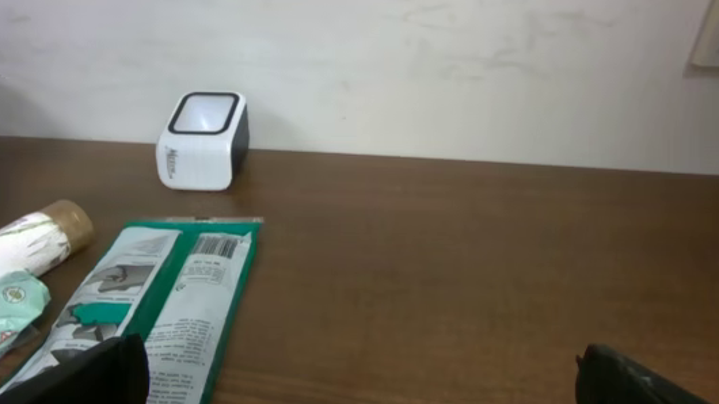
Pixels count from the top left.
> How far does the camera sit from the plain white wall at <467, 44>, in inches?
21.3 in
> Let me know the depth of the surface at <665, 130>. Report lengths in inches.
22.2 in
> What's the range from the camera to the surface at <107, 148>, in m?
0.641 m
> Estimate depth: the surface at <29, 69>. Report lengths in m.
0.632 m
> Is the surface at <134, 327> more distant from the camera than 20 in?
no
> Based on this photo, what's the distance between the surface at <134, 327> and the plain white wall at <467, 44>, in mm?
468 mm
